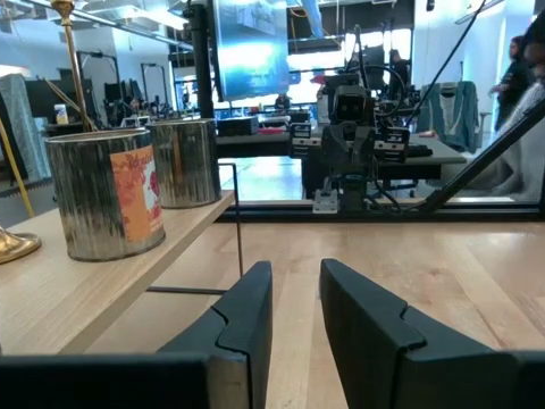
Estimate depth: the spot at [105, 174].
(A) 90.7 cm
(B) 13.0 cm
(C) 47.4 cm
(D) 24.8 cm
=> D
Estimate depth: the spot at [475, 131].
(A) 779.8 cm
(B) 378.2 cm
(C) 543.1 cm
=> B
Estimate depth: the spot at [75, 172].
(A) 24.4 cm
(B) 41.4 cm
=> A
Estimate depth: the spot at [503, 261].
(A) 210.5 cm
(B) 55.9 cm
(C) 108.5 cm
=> B
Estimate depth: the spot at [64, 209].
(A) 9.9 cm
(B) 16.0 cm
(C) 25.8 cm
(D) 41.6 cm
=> C
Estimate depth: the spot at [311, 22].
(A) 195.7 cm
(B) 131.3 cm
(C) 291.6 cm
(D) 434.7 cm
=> D
